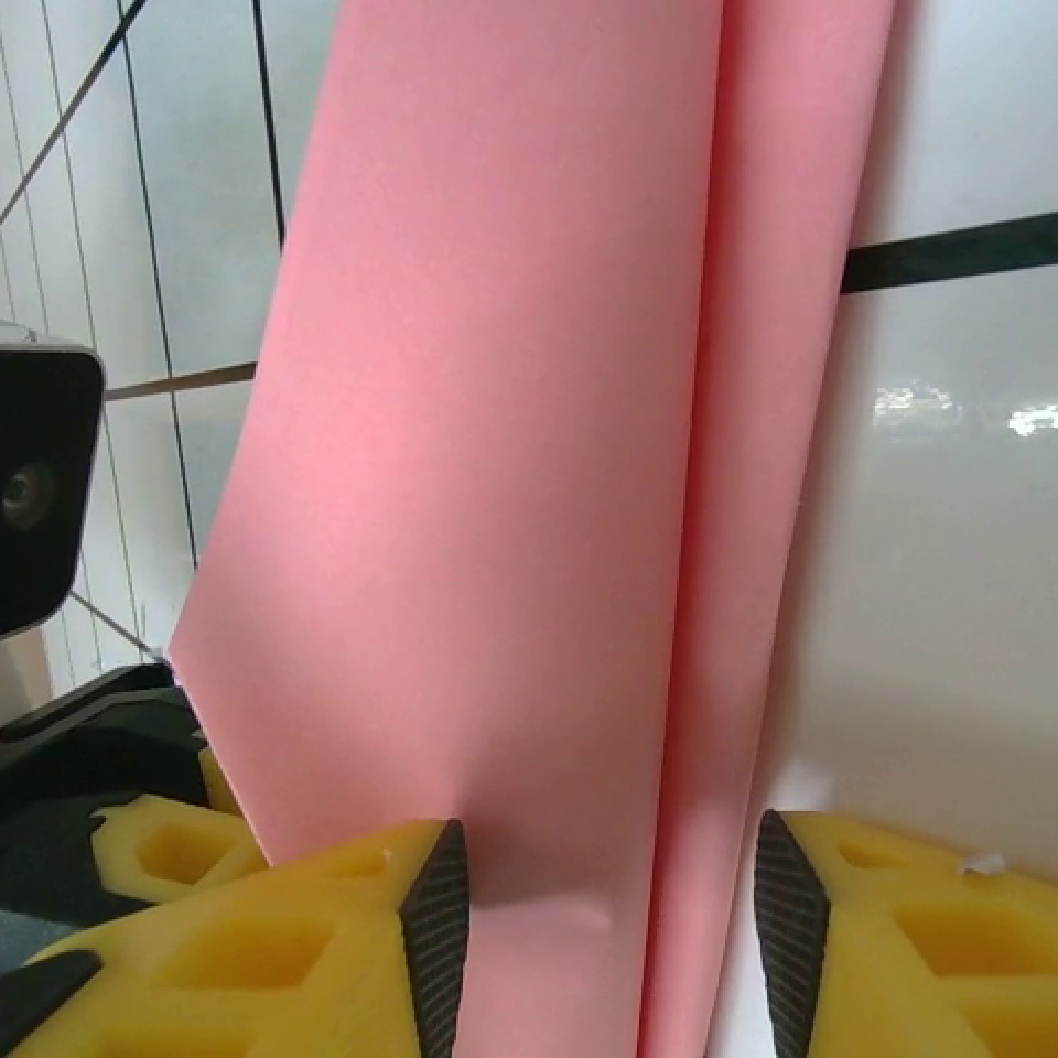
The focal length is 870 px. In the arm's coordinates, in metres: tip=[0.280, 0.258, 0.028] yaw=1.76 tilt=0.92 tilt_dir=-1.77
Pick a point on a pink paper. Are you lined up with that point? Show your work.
Pink paper: pixel (803, 60)
Where the gripper would land if lowered straight down: (705, 818)
Offset right in the picture ≈ 0.014 m
Offset up in the picture ≈ 0.079 m
Picture right, in the arm's axes = (cos(yaw), sin(yaw)) = (cos(1.76), sin(1.76)) = (-0.188, 0.982)
Picture up, in the arm's axes = (-sin(yaw), cos(yaw)) = (-0.982, -0.188)
Move = offset right × picture right + offset up × picture up = 0.014 × (-0.188, 0.982) + 0.079 × (-0.982, -0.188) = (-0.080, -0.001) m
New position = tip + move = (0.280, 0.258) + (-0.080, -0.001) = (0.200, 0.257) m
Length of the move = √((-0.080)² + (-0.001)²) = 0.080 m
Lined up (within 0.02 m)? 0.080 ≥ 0.02, so no
